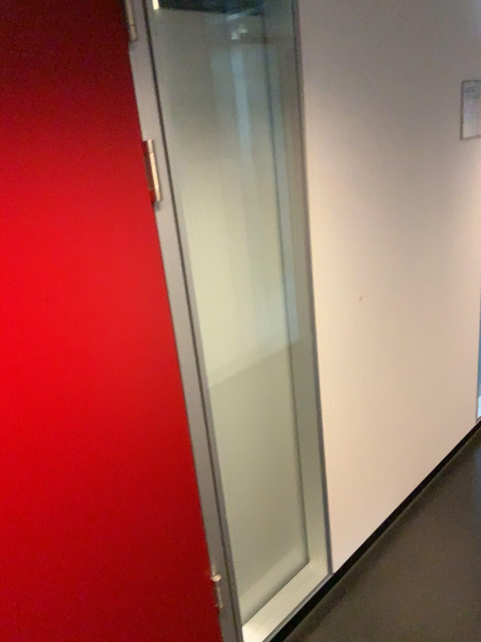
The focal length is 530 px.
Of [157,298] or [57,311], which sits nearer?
[57,311]

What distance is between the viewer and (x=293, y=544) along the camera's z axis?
187 centimetres

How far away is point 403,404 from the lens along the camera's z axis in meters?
2.13

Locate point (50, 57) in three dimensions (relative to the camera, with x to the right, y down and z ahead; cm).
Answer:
(-33, -45, 92)

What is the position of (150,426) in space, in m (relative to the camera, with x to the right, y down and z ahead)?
(-0.20, 0.26, 1.22)

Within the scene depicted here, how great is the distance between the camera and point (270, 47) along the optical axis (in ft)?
4.58

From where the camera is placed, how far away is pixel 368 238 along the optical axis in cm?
175

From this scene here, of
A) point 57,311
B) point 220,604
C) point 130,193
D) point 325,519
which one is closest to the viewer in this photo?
point 57,311

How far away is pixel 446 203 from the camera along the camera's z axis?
2088mm

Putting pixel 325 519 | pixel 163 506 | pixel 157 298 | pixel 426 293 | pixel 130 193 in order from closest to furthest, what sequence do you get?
1. pixel 130 193
2. pixel 157 298
3. pixel 163 506
4. pixel 325 519
5. pixel 426 293

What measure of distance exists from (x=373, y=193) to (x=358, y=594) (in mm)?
1417

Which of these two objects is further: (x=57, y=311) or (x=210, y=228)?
(x=210, y=228)

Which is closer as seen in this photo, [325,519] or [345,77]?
[345,77]

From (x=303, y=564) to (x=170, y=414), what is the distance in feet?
3.26

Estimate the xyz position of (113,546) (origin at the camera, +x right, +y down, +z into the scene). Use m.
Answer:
(-0.28, 0.52, 1.19)

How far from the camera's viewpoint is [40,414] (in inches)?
40.2

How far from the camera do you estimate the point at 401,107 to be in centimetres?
176

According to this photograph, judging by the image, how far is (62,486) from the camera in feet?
3.54

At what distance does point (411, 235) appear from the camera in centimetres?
195

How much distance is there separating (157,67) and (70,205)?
0.34 metres

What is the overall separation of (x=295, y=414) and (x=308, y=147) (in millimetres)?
828

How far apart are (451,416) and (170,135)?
76.0 inches

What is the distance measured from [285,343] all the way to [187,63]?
0.86m
